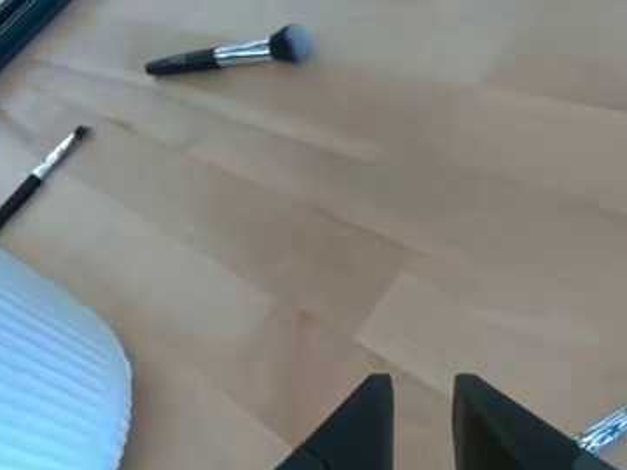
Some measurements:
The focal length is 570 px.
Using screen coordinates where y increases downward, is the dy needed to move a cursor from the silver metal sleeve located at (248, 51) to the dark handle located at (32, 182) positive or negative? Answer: Positive
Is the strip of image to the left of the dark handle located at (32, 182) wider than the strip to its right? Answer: No
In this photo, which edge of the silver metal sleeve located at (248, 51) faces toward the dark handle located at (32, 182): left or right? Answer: Left
